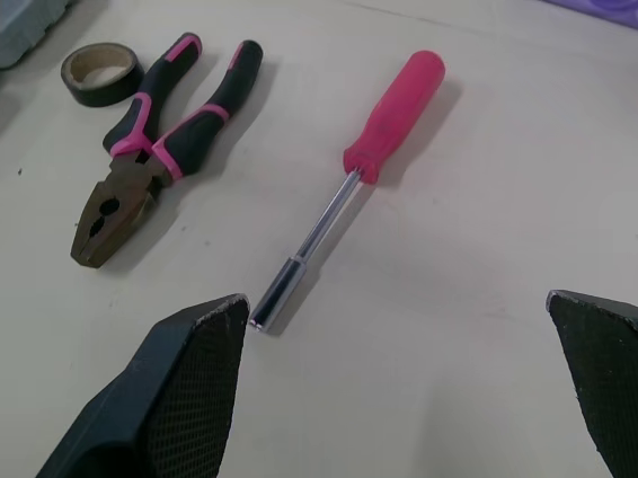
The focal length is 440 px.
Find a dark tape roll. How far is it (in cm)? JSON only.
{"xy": [94, 56], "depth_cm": 25.1}
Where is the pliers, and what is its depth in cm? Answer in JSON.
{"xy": [147, 164], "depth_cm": 19.9}
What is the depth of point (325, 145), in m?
0.217
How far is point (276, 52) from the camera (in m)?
0.252
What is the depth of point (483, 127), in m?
0.220
